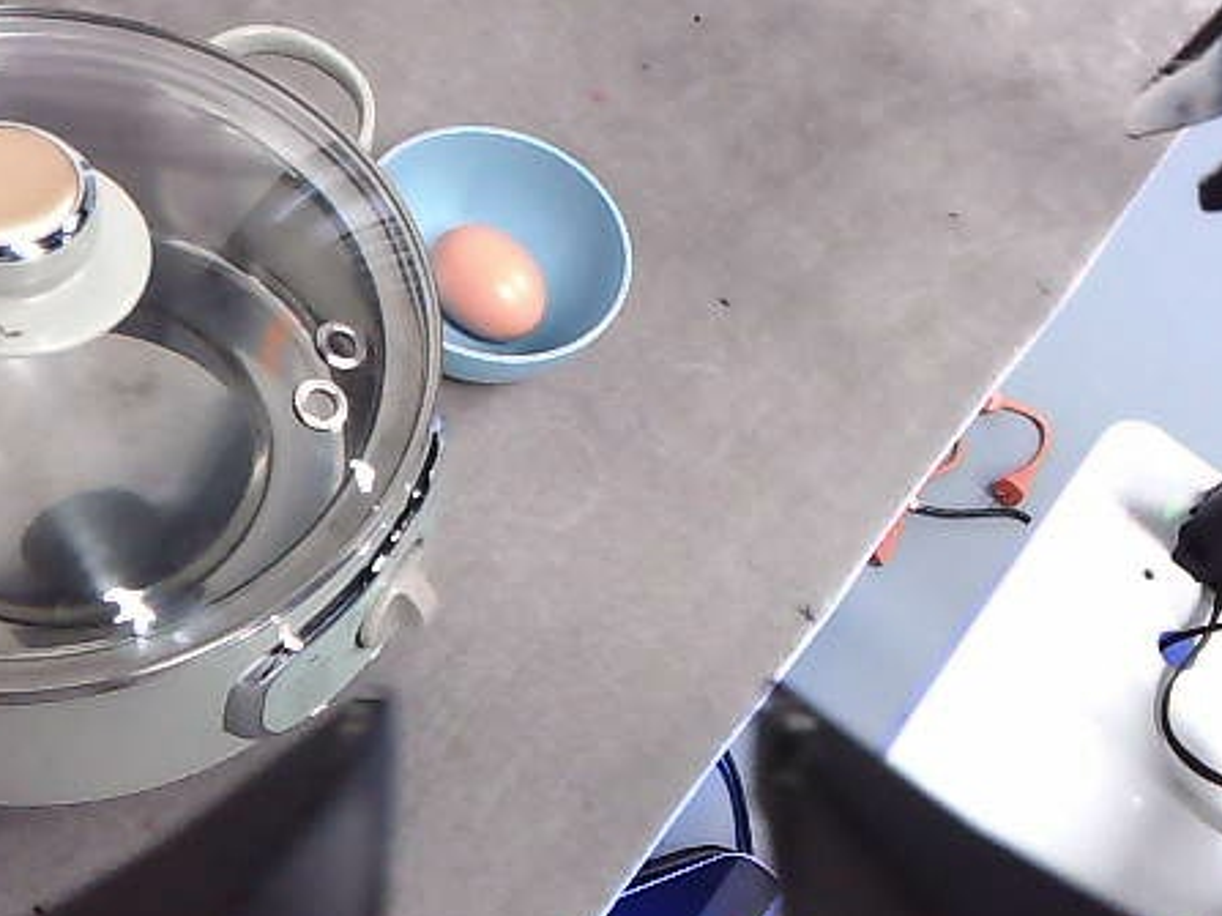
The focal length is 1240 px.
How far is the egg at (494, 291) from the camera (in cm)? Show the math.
Real size ≈ 5.1 cm
Edges: (478, 226), (506, 340)
Size in the image = √((506 - 478)² + (340 - 226)²) = 117 px
Distance from the camera = focal length × real size / size in the image = 1240 × 5.1 / 117 = 54.1 cm
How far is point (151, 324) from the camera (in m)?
0.469
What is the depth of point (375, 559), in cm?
37.8
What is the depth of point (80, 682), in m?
0.326
